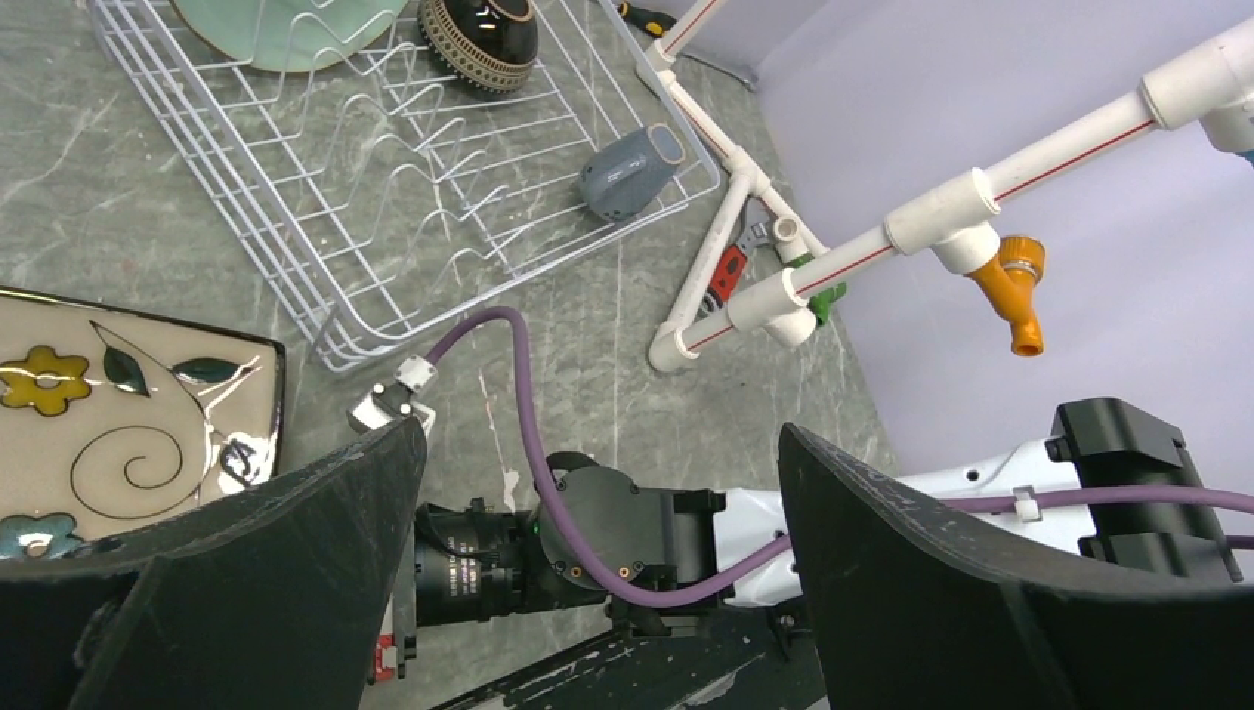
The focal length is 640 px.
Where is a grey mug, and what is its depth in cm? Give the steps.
Position in the image: (629, 170)
Opposite edges: (592, 209), (670, 130)
Apparent size = sqrt((670 - 592)**2 + (209 - 130)**2) = 111 px
True size ~ 10.0 cm
Distance from the camera = focal length * true size / apparent size = 640 * 10.0 / 111 = 57.7 cm
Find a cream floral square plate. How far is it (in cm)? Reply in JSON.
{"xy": [141, 395], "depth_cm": 32.7}
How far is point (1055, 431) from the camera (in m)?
0.314
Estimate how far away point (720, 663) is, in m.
0.540
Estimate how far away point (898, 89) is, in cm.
86.5
